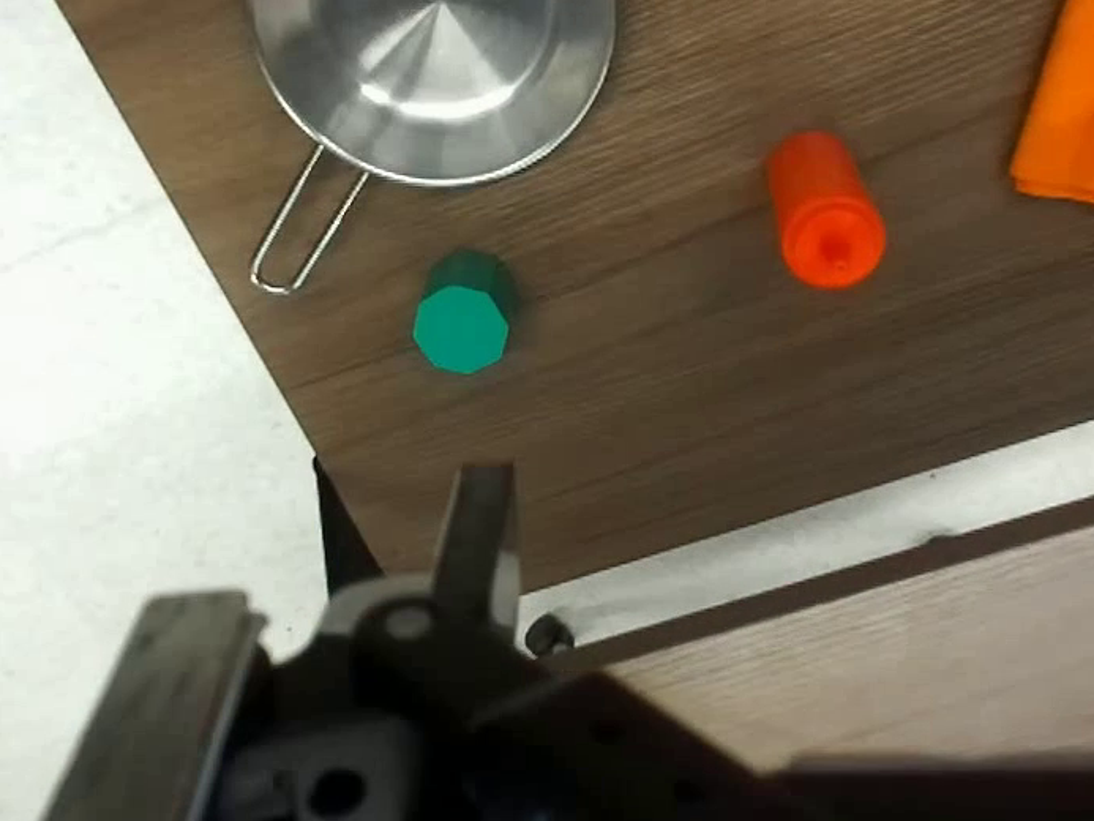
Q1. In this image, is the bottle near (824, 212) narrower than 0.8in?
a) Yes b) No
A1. b

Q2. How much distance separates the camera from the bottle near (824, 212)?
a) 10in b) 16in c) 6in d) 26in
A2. b

